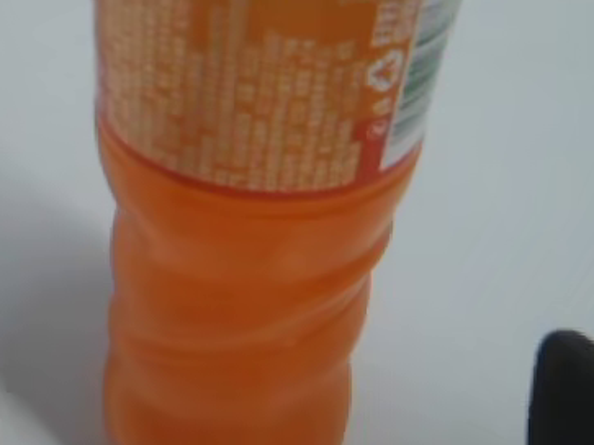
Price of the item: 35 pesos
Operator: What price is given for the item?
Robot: 35 pesos
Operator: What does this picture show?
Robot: A close-up of a ridged plastic bottle with orange contents and a printed label, against a plain pale background, with a dark object at the lower right edge.
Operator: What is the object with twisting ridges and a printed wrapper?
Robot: It is a plastic drink bottle.
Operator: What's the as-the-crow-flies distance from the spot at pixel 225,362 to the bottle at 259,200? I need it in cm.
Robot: 4.5 centimeters
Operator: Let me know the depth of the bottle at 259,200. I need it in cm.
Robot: 12.1 centimeters
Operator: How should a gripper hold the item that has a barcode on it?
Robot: Gently around its middle, keeping it upright.
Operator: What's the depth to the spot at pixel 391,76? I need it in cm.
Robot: 11.3 centimeters
